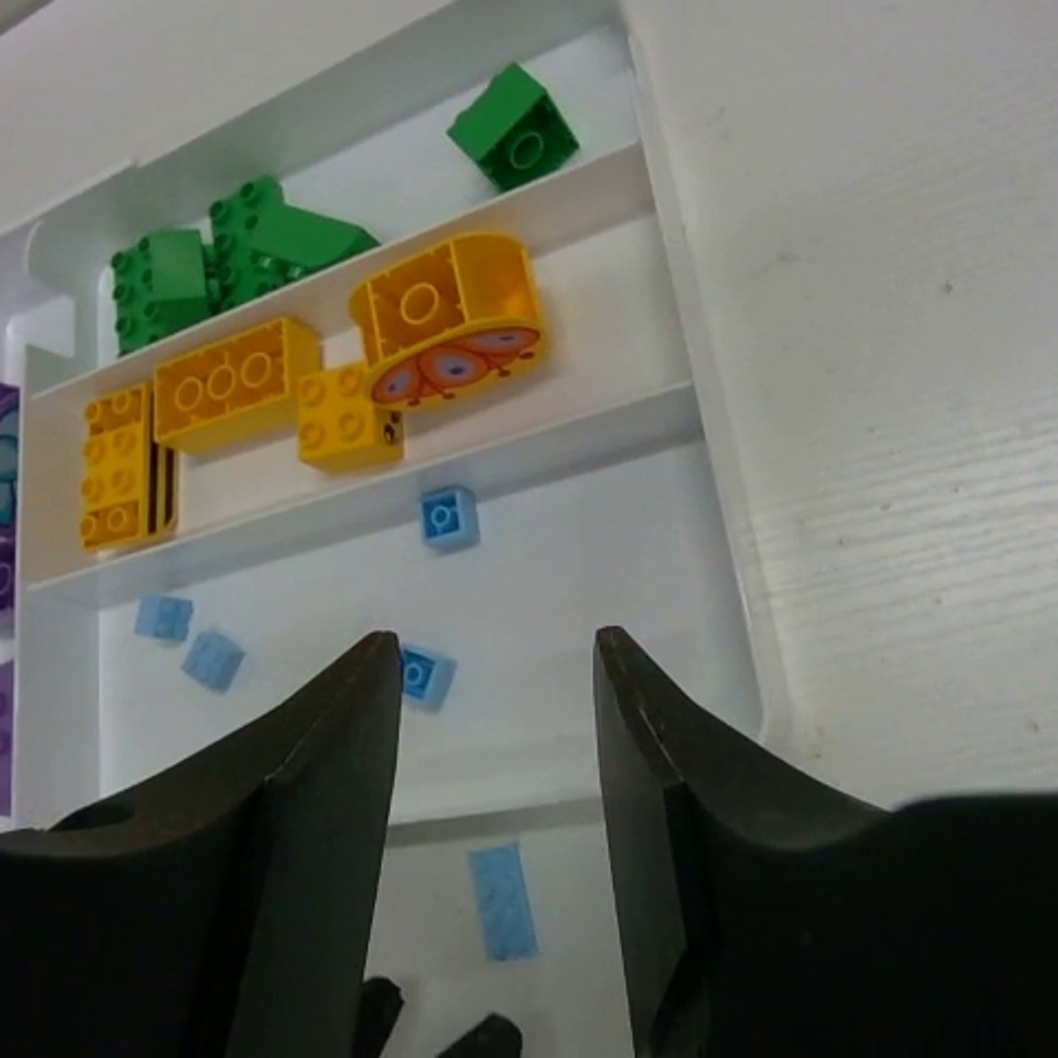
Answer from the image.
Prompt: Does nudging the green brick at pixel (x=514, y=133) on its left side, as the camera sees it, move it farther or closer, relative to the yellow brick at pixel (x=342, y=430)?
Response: Farther.

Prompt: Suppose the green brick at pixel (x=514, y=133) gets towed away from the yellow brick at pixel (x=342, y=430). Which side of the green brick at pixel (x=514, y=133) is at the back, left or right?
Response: Left.

